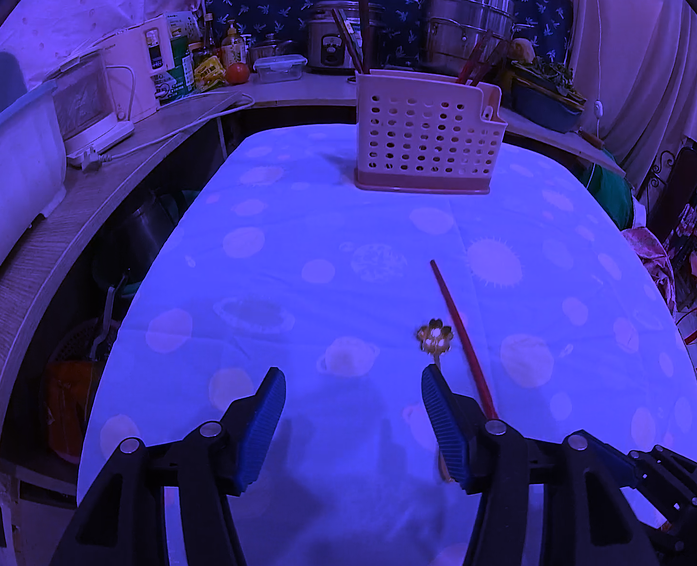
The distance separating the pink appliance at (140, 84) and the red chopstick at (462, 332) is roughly 75.4 centimetres.
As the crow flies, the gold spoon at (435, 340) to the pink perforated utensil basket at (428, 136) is 22.9 centimetres.
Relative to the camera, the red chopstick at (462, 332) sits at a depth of 21.8 centimetres.
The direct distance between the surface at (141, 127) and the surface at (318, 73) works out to 58.1 centimetres.
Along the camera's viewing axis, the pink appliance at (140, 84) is 41.3 centimetres out.
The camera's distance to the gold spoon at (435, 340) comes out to 21.1 centimetres.
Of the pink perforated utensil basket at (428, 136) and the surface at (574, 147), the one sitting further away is the surface at (574, 147).
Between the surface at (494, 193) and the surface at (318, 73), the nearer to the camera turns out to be the surface at (494, 193).
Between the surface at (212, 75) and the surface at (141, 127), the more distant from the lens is the surface at (212, 75).
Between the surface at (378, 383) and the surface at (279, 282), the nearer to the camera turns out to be the surface at (378, 383).
